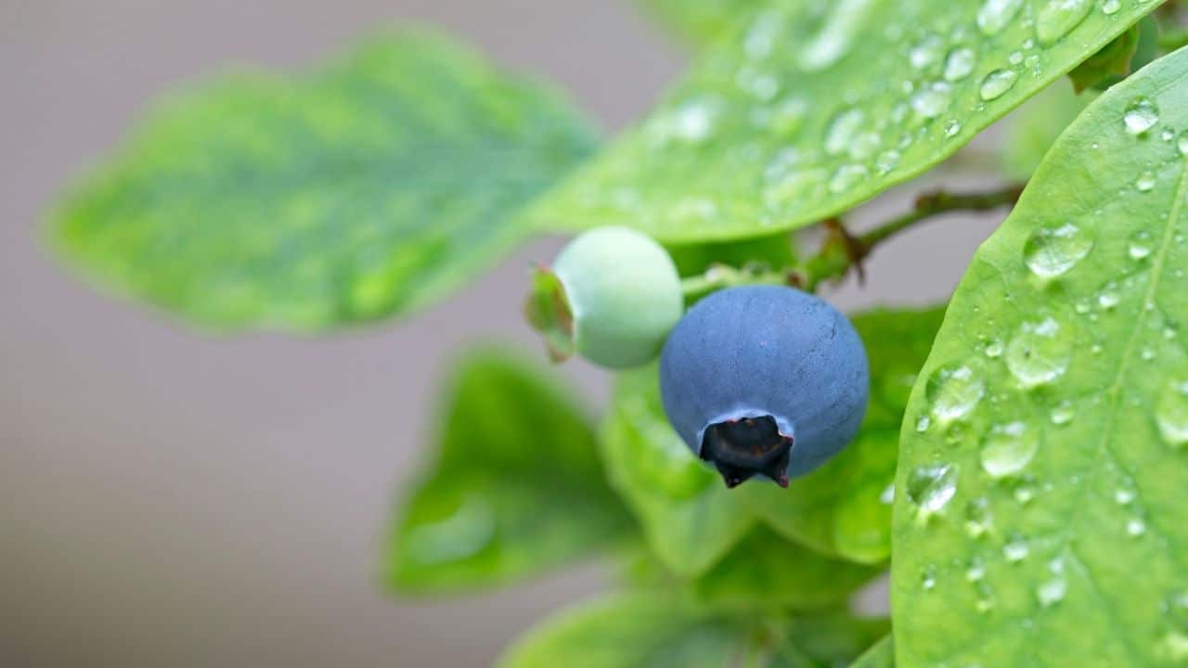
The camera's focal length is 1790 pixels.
Camera-to-plant stem range (inches)? Round it.
Answer:
5
